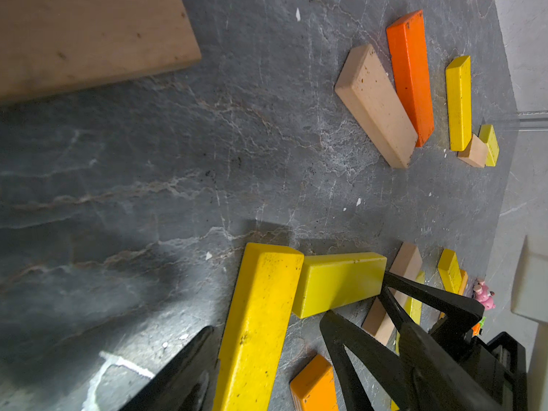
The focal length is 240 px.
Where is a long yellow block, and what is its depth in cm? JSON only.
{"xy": [458, 72], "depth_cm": 24.2}
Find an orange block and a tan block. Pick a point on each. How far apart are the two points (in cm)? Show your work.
Orange block: pixel (312, 386), depth ≈ 15.6 cm
Tan block: pixel (366, 92), depth ≈ 14.3 cm
Gap in the image plane ≈ 17.3 cm
Depth gap = 15.6 − 14.3 = 1.3 cm
Straight-line distance = √(gap in the image plane² + depth gap²) = √(17.3² + 1.3²) = 17.3 cm
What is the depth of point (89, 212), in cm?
7.9
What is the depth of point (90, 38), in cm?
6.2
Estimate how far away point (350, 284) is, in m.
0.163
